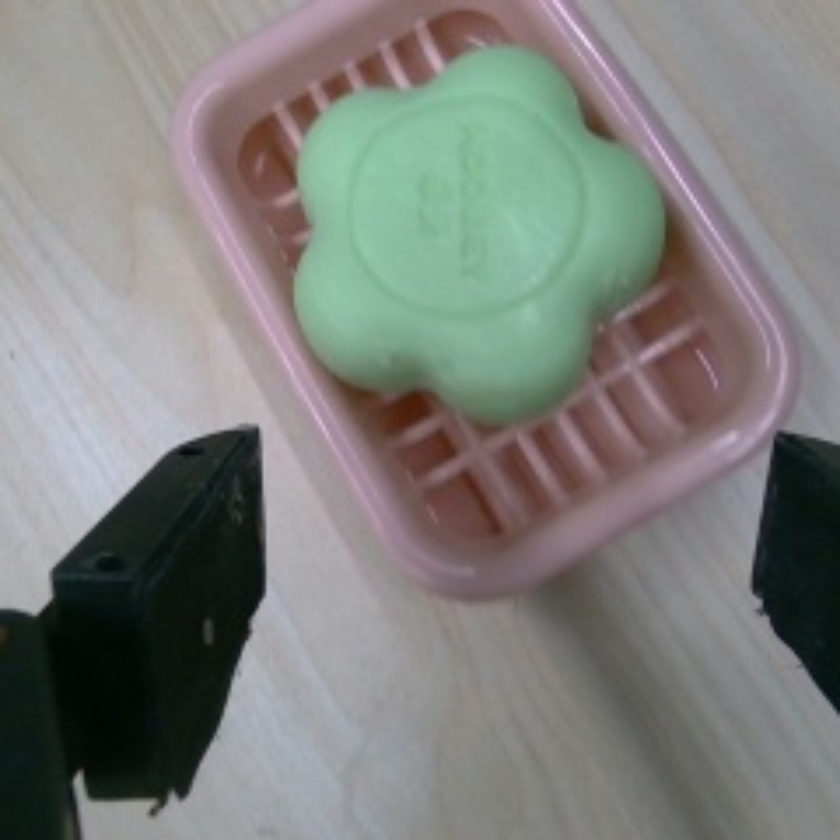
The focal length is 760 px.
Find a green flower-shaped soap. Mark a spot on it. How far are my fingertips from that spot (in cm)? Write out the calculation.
Where the fingertips would meet: pixel (495, 478), depth ≈ 11.2 cm
Green flower-shaped soap: pixel (484, 215), depth ≈ 12.3 cm
Forward = object depth - fingertip depth = 12.3 - 11.2 = 1.1 cm
Right of the fingertips ≈ -0.1 cm
Down from the fingertips ≈ -4.2 cm
Straight-line distance = √(forward² + right² + down²) = √(1.1² + (-0.1)² + (-4.2)²) = 4.3 cm
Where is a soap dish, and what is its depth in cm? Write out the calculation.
Position in the image: (491, 502)
Edge pixels: (287, 375), (674, 143)
Apparent span = √((674 - 287)² + (375 - 143)²) = 451 px
True span ≈ 8.4 cm
Distance = focal length × true span / apparent span = 760 × 8.4 / 451 = 14.2 cm
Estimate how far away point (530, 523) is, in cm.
14.2
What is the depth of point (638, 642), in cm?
16.0
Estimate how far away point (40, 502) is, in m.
0.177
